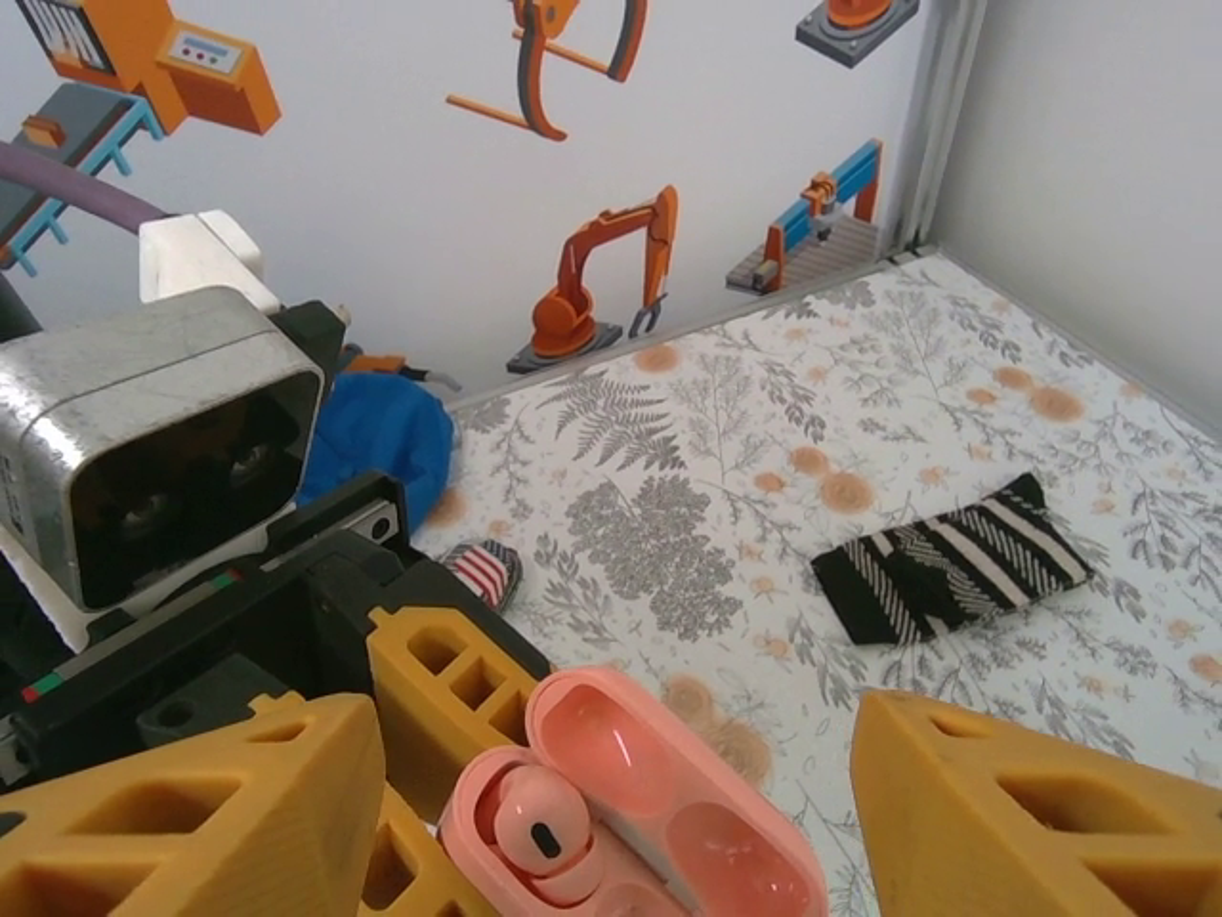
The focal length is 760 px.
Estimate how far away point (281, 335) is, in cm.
12.3
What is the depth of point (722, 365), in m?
0.673
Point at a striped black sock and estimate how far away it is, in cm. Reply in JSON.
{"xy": [905, 583], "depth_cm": 49.0}
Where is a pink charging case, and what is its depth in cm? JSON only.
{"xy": [690, 841], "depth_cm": 12.5}
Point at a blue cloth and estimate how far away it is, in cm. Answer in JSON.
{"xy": [384, 425], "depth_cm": 60.0}
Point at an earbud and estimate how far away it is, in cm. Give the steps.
Pixel: (541, 820)
Edge pixels: (501, 785), (596, 881)
Span in the image = √((596 − 501)² + (881 − 785)²) = 135 px
True span ≈ 2.2 cm
Depth = focal length × true span / span in the image = 760 × 2.2 / 135 = 12.4 cm
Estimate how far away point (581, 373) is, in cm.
68.0
